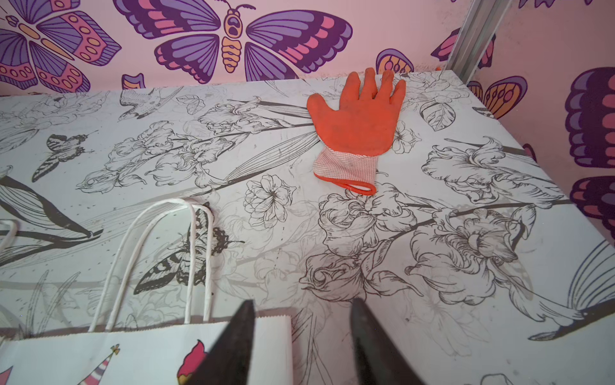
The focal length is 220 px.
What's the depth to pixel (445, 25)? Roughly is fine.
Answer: approx. 0.34 m
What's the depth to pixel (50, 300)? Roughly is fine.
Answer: approx. 0.18 m
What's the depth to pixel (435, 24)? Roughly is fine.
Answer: approx. 0.34 m
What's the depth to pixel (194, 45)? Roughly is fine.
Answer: approx. 0.37 m
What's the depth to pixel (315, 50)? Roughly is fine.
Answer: approx. 0.38 m
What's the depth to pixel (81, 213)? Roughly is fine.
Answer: approx. 0.23 m
